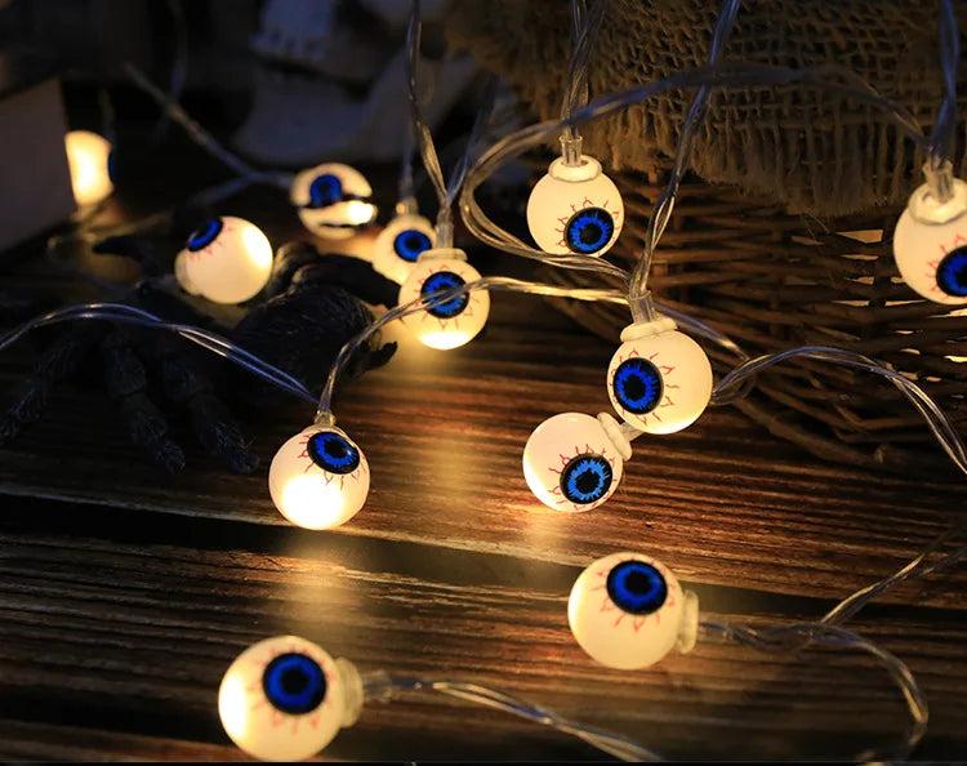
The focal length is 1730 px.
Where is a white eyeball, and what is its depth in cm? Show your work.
Position in the image: (631, 611)
Endpoints: (569, 599), (696, 626)
Span in the image = √((696 − 569)² + (626 − 599)²) = 130 px
True span ≈ 3.3 cm
Depth = focal length × true span / span in the image = 1730 × 3.3 / 130 = 43.9 cm
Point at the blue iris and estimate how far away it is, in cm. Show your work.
Position in the image: (294, 684)
Endpoints: (266, 669), (324, 698)
Span in the image = √((324 − 266)² + (698 − 669)²) = 65 px
True span ≈ 1.5 cm
Depth = focal length × true span / span in the image = 1730 × 1.5 / 65 = 39.9 cm
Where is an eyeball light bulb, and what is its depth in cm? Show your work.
Position in the image: (288, 699)
Endpoints: (218, 709), (361, 686)
Span in the image = √((361 − 218)² + (709 − 686)²) = 145 px
True span ≈ 3.5 cm
Depth = focal length × true span / span in the image = 1730 × 3.5 / 145 = 41.8 cm
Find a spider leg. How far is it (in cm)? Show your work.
Position in the image: (137, 402)
Endpoints: (107, 335), (172, 471)
Span in the image = √((172 − 107)² + (471 − 335)²) = 151 px
True span ≈ 4.8 cm
Depth = focal length × true span / span in the image = 1730 × 4.8 / 151 = 55.0 cm
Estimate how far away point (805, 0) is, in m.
0.46
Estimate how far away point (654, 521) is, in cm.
51.5
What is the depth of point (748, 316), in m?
0.55
